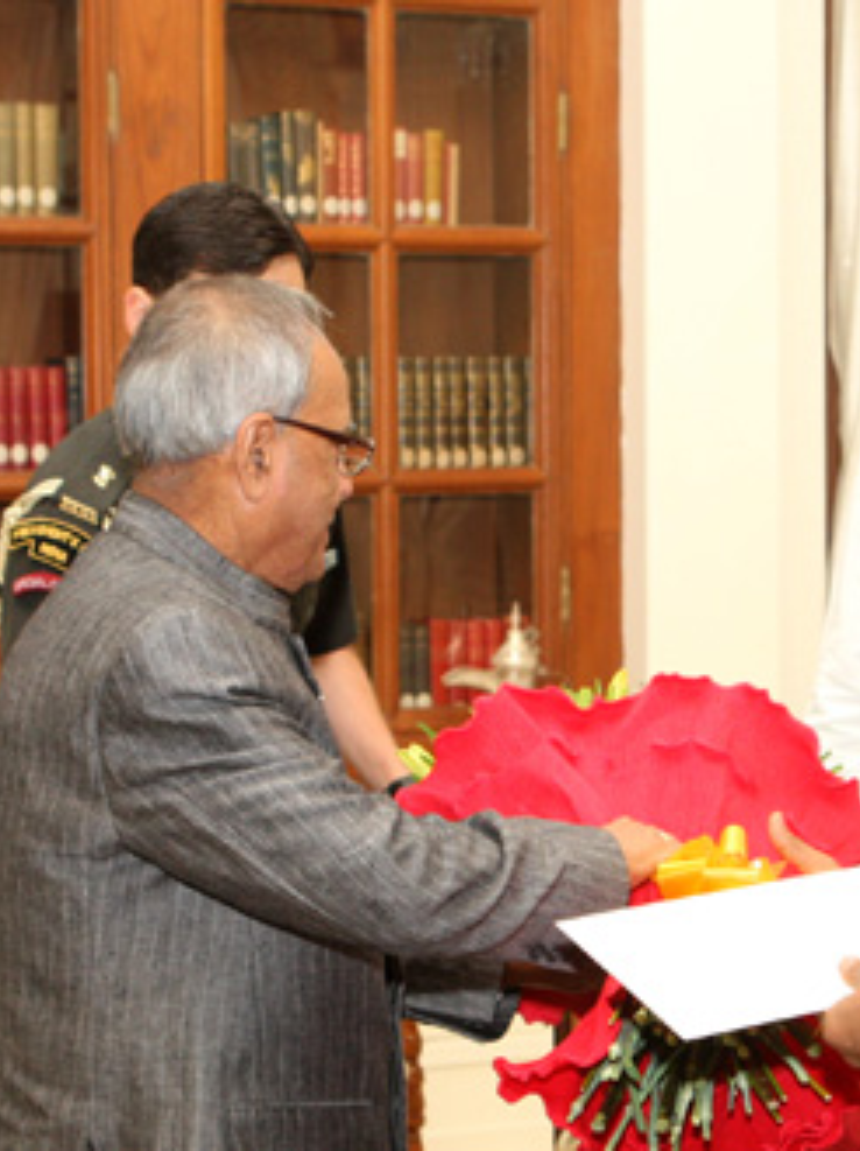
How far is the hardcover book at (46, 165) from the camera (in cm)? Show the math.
Opposite edges: (46, 102), (50, 213)
Real size: about 22.0 cm
Size in the image = sqrt((50 - 46)^2 + (213 - 102)^2) = 111 px
Focal length: about 2090 px
Distance from the camera = focal length * real size / size in the image = 2090 * 22.0 / 111 = 414.2 cm
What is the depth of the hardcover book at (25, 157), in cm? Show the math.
Opposite edges: (23, 102), (25, 214)
Real size: about 22.0 cm
Size in the image = sqrt((25 - 23)^2 + (214 - 102)^2) = 112 px
Distance from the camera = focal length * real size / size in the image = 2090 * 22.0 / 112 = 410.5 cm
